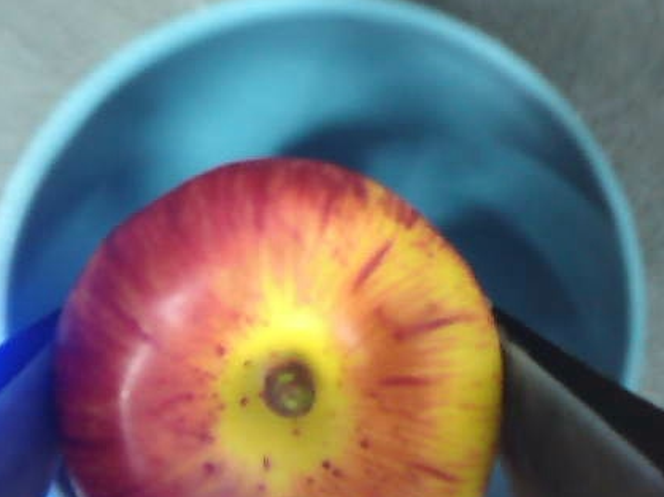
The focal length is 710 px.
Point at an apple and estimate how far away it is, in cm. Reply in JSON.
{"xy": [277, 342], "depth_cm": 9.4}
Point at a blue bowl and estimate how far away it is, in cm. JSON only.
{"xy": [375, 84], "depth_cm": 16.4}
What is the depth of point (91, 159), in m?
0.14
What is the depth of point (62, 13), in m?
0.19
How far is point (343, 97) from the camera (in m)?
0.17
